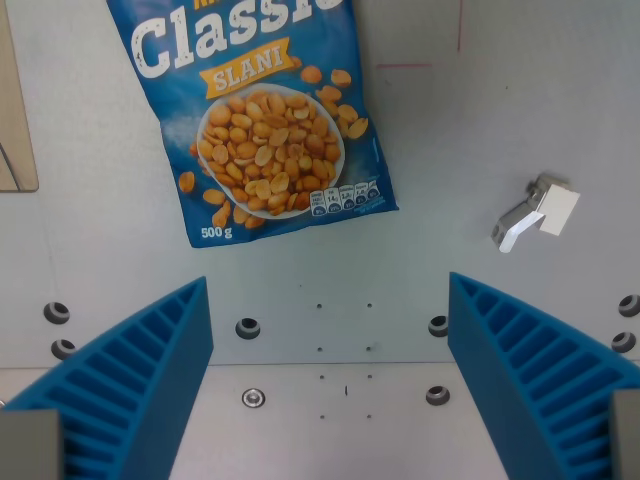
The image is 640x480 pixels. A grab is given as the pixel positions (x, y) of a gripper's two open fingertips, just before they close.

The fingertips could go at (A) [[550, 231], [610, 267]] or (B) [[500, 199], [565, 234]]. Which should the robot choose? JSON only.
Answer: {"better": "B", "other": "finger_hits_object"}

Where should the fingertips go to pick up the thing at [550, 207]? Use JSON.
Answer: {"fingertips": [[503, 198], [563, 237]]}

